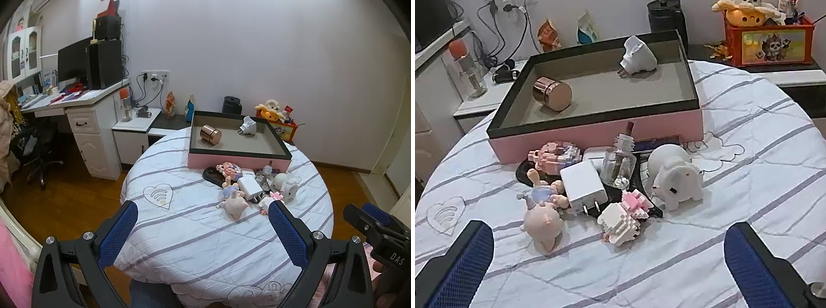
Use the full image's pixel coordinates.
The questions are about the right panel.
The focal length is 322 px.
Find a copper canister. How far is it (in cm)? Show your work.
Location: (552, 92)
Edges: (533, 84), (570, 103)
Apparent size = √((570 - 533)² + (103 - 84)²) = 42 px
Actual size ≈ 6.9 cm
Distance from the camera = focal length × actual size / apparent size = 322 × 6.9 / 42 = 52.9 cm
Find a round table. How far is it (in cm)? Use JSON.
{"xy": [665, 283], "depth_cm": 25.8}
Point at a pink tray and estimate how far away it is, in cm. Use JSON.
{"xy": [596, 132], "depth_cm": 39.8}
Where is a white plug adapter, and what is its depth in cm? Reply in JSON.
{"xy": [638, 57], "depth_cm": 52.2}
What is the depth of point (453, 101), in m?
1.26
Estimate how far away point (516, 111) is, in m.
0.51
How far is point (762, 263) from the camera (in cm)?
8.4
